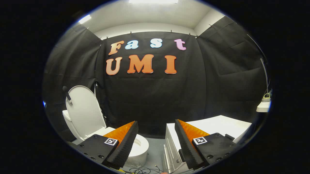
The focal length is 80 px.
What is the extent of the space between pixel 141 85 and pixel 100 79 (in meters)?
0.835

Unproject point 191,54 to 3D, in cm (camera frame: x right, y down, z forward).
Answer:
(56.8, -68.6, 109.5)

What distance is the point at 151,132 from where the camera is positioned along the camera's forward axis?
119.1cm

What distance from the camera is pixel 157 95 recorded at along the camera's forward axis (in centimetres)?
112.2

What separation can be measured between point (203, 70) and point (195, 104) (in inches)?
24.28

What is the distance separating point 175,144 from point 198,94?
3.243ft

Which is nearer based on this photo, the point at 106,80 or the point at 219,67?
the point at 219,67

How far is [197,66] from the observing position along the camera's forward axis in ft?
3.485

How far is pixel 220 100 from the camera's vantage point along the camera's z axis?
2.527 feet

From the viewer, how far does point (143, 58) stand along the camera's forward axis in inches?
43.36

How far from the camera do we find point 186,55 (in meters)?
1.092

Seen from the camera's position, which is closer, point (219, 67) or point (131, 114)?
point (219, 67)

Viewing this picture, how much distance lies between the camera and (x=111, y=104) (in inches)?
47.40

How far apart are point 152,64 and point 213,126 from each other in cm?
110.0

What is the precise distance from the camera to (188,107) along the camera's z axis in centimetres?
109.0

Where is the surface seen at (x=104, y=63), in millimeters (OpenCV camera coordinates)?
(-969, -570, 1162)
